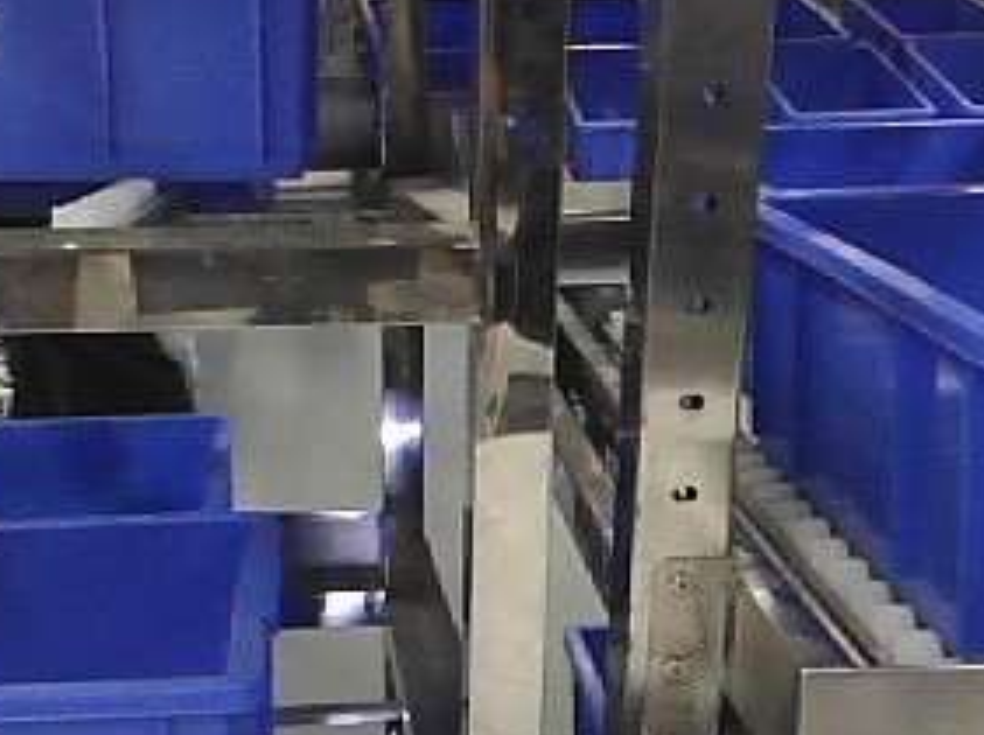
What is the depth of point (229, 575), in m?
1.164
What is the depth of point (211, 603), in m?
1.172
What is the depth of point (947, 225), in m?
1.158
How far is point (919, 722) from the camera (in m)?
0.758
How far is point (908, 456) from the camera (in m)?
0.860
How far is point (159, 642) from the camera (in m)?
1.171
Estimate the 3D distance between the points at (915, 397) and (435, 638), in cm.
71.5
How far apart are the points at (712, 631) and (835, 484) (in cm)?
16.3
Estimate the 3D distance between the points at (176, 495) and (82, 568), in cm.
43.3
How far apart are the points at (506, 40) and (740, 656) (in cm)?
33.5
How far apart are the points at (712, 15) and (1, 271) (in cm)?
32.9
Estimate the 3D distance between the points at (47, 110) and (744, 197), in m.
0.535
